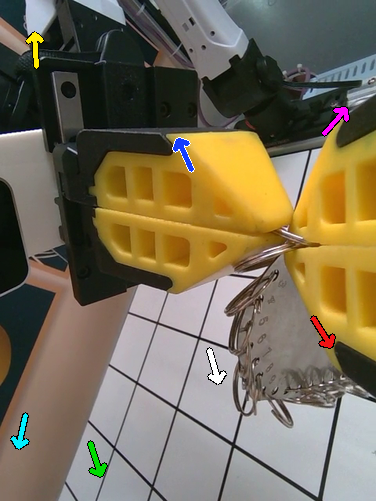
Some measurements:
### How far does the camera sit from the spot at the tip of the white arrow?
39.9 cm

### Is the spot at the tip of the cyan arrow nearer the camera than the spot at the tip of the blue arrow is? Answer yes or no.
no

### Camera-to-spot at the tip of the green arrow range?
47.5 cm

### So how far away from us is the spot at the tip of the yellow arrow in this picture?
22.8 cm

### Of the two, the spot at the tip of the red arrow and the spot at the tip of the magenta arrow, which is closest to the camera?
the spot at the tip of the red arrow

